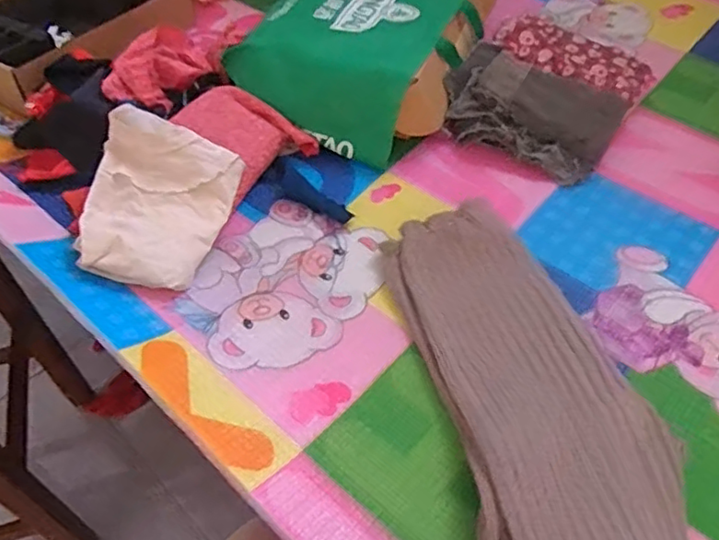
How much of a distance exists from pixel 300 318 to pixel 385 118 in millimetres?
318

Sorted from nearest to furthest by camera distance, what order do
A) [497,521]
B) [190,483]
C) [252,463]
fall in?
[497,521], [252,463], [190,483]

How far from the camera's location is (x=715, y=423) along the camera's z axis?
0.64 metres

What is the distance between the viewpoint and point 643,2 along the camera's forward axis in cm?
116.7

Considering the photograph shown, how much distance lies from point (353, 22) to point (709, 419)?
2.342ft

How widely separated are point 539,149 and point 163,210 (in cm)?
50.7

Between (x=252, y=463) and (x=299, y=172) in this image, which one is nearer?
(x=252, y=463)

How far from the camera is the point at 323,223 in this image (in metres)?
0.83

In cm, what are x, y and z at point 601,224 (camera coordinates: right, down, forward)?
(31.5, -5.9, 80.5)

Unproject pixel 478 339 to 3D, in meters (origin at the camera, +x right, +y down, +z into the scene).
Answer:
(0.130, 0.076, 0.677)

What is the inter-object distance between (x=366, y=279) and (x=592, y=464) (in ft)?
1.06

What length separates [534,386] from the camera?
2.065 feet

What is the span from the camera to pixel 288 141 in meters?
0.89

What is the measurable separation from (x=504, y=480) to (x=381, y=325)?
0.23 meters

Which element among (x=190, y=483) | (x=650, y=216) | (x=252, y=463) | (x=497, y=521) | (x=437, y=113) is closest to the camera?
(x=497, y=521)

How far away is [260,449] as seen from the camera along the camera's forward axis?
604 mm

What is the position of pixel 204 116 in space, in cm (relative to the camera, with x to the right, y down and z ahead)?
(-21.9, -21.7, 87.7)

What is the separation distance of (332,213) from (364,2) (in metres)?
0.38

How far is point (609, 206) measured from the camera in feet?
2.69

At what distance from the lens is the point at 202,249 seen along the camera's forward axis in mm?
768

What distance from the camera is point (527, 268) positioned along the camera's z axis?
0.72 metres

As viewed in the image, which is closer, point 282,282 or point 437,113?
point 282,282

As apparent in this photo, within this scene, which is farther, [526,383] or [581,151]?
[581,151]
